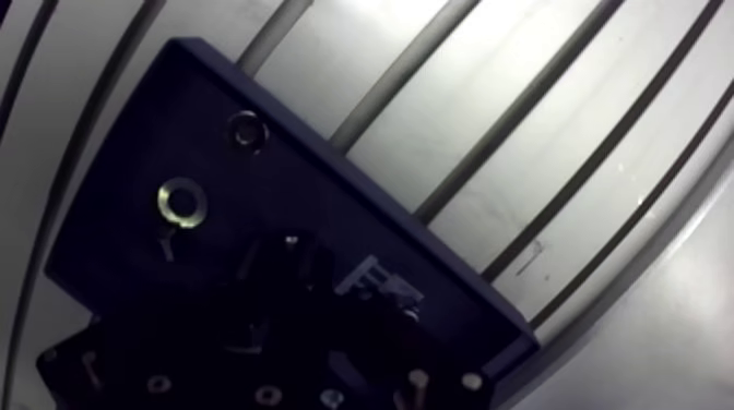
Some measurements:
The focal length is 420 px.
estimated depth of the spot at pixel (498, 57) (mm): 159
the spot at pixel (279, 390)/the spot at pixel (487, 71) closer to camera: spot at pixel (279, 390)
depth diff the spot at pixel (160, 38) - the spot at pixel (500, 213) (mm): -44
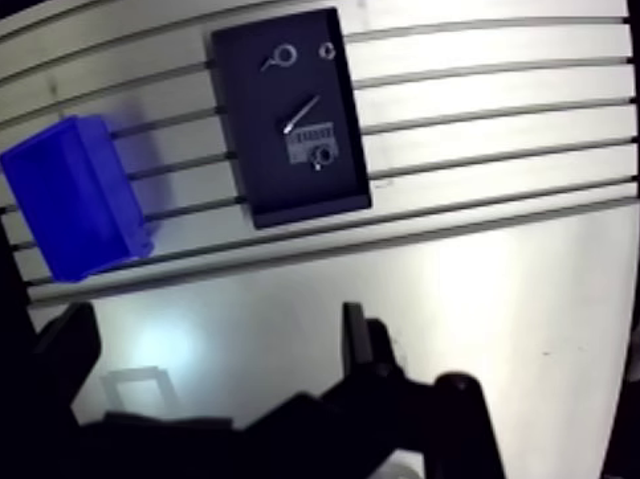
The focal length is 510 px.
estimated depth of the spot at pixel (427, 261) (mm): 569
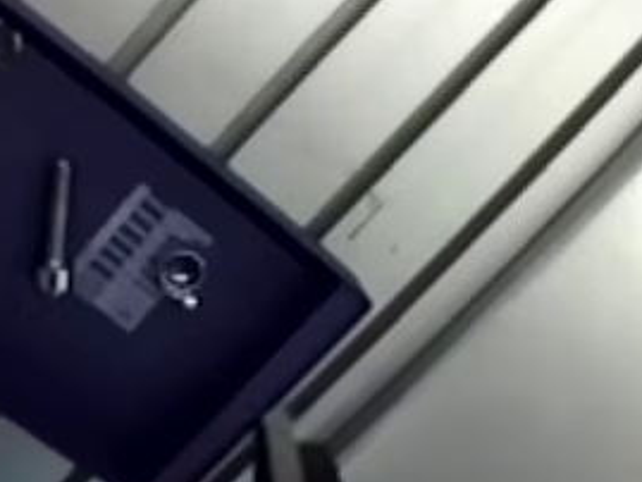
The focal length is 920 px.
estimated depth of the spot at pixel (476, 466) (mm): 407
